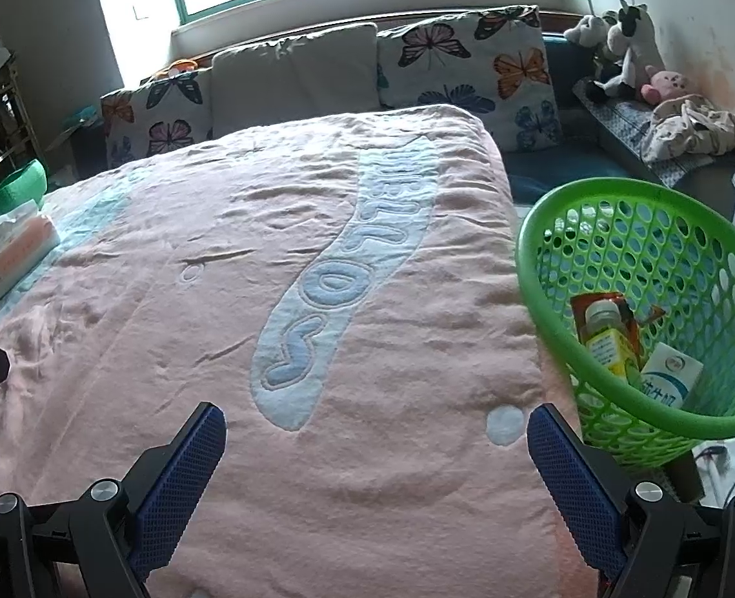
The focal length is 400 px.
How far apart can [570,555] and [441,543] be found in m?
0.06

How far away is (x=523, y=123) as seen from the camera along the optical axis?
3.600ft

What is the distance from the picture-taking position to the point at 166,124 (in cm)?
119.1

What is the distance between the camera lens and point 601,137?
107.4 centimetres

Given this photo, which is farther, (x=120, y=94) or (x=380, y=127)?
(x=120, y=94)

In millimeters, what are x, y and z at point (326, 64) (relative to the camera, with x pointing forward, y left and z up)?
(1088, 131, 733)

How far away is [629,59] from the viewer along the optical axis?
0.85 m

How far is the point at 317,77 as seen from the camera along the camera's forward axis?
1107 mm

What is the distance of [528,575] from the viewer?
0.437 ft

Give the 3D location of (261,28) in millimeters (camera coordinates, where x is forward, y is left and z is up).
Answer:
(1656, 554, 1394)

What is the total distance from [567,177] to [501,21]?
1.805ft

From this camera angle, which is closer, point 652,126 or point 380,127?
point 380,127

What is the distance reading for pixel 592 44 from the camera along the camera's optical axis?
996mm

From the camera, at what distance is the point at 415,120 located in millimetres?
554

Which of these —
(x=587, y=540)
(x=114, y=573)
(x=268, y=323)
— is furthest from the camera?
(x=268, y=323)

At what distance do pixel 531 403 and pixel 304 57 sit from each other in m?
1.24

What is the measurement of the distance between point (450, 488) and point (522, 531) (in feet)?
0.14

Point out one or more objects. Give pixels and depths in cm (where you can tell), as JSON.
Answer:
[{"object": "pink blanket", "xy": [373, 494], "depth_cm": 17.8}, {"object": "green mesh basket", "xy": [657, 241]}, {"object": "white milk carton", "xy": [667, 381], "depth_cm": 29.5}, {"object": "red wrapper", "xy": [599, 299], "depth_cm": 39.2}, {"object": "yellow drink carton", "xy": [609, 348], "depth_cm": 32.4}]
